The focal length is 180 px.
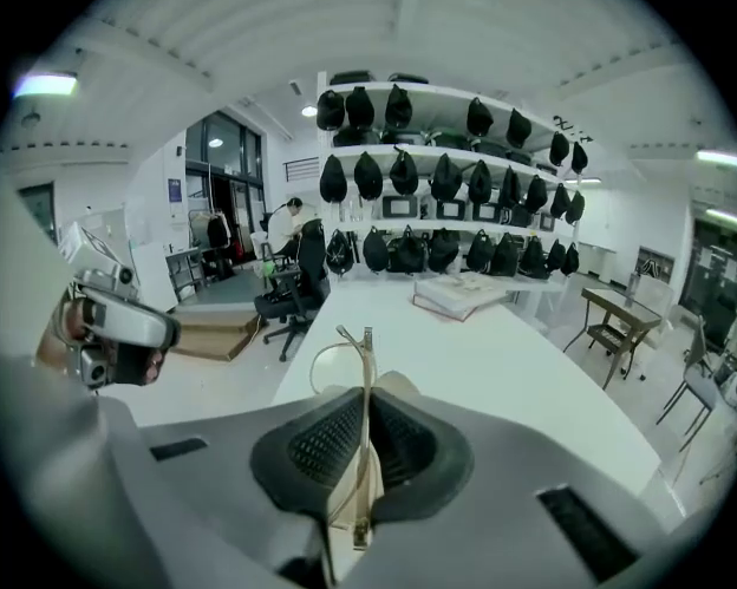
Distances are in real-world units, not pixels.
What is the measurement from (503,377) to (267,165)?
6981 millimetres

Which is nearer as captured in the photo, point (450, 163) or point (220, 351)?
point (450, 163)

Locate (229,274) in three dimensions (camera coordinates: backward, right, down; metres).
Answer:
(-3.093, -2.811, -0.419)

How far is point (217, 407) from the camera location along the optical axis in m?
0.882

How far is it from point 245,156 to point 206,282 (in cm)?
410.3

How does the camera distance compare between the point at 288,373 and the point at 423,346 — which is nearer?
the point at 288,373

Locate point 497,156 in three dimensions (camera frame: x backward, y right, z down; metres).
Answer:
(-0.901, 0.898, -0.973)

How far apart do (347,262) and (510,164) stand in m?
1.190

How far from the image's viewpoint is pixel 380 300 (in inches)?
23.68

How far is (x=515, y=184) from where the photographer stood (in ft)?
2.593

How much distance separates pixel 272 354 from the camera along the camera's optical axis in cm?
143.5

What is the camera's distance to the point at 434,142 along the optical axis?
2.936 feet

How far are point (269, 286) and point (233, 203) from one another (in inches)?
137.62

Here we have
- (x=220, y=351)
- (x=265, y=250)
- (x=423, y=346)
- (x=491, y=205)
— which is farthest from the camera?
(x=265, y=250)

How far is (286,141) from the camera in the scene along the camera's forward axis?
4.664 m

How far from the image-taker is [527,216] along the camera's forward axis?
1.015 m

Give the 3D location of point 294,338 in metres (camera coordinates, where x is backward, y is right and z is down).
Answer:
(-1.667, -0.731, 0.431)

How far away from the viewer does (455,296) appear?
42.5cm

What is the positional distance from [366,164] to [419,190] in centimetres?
45.0

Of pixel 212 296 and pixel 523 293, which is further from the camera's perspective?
pixel 212 296

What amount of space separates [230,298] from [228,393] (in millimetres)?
1494

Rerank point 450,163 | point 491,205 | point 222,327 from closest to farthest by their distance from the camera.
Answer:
1. point 450,163
2. point 491,205
3. point 222,327

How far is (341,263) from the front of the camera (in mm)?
1020
